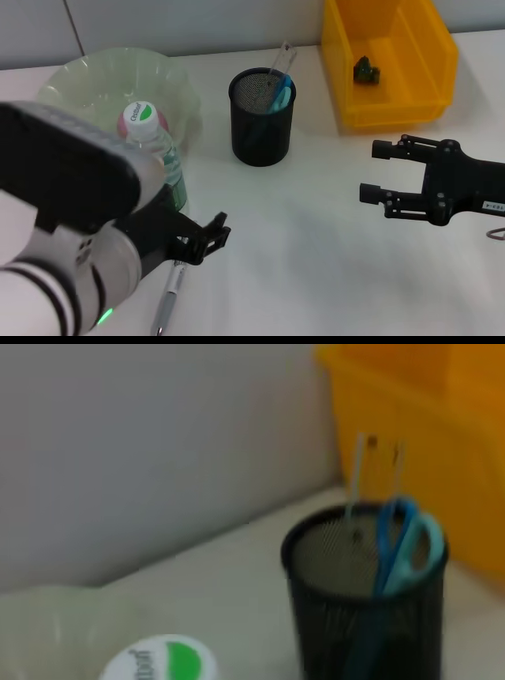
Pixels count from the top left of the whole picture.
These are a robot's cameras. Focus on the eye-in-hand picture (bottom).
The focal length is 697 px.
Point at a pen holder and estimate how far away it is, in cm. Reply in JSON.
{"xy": [374, 637], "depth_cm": 33.3}
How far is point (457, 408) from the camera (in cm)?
60.5
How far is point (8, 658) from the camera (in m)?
0.42
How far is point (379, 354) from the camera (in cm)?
54.6
